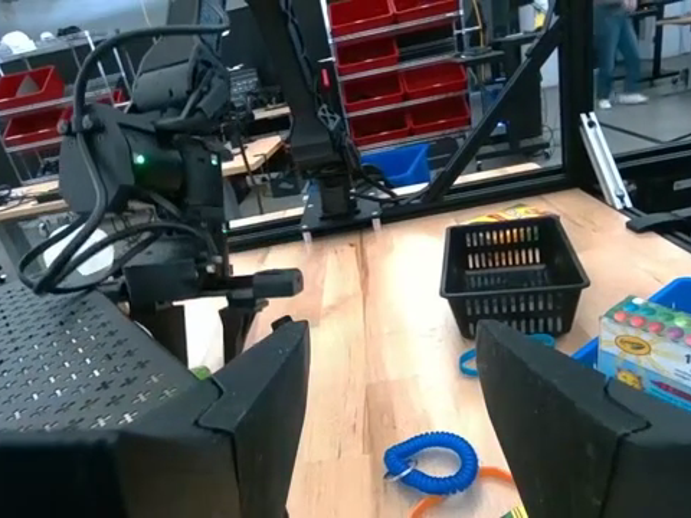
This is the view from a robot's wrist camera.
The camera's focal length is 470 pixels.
<question>Suppose another picture is butted against this photo's left edge. Is the blue coil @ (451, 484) nearer that shared border than the opposite edge?
Options: yes | no</question>
<answer>no</answer>
<question>Where should a robot be, left or right of the blue coil, to pull it away from the side edge of the picture it's nearest?
Options: left | right</question>
<answer>left</answer>
